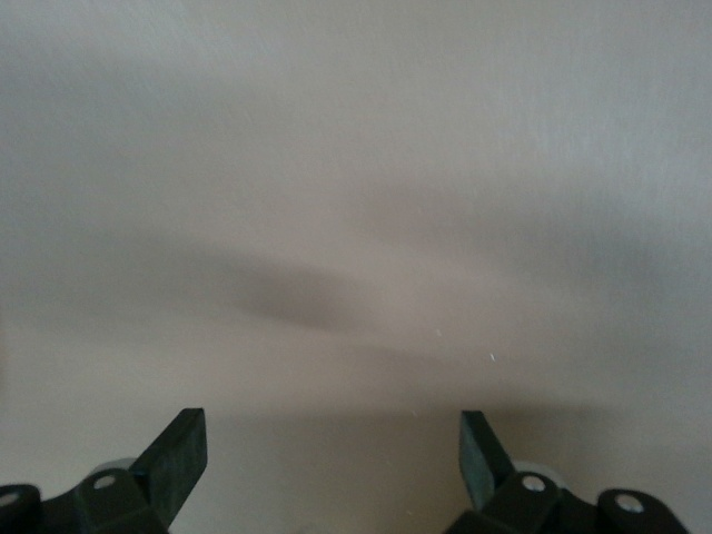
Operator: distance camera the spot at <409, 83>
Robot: 20.1 centimeters
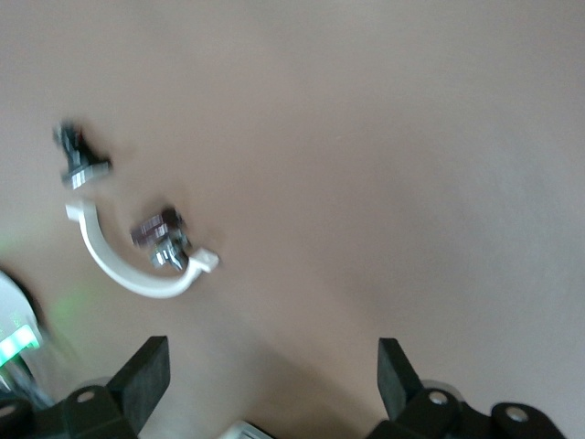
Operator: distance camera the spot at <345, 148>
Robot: 33.2 centimeters
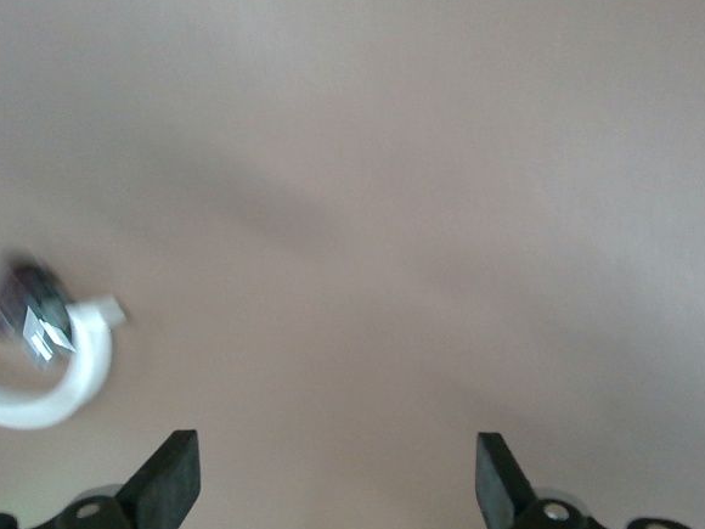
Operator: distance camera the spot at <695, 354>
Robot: 33.8 centimeters
